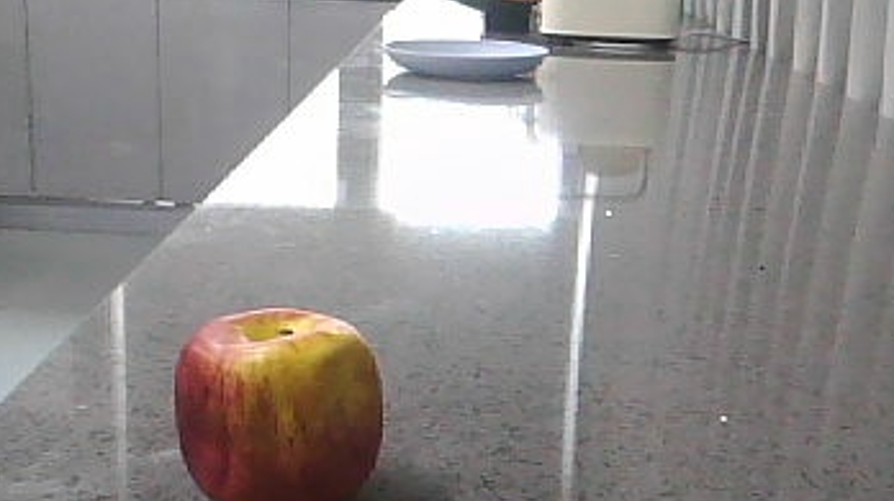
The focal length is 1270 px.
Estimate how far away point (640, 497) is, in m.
0.472
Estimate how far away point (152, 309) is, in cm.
65.1
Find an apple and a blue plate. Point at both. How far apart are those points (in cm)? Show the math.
Apple: at (281, 414), depth: about 41.5 cm
Blue plate: at (466, 57), depth: about 162.6 cm
Gap across the image: about 33.9 cm
Depth gap = 162.6 - 41.5 = 121.1 cm
Distance = sqrt(gap across the image^2 + depth gap^2) = sqrt(33.9^2 + 121.1^2) = 125.8 cm
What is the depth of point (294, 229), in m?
0.823
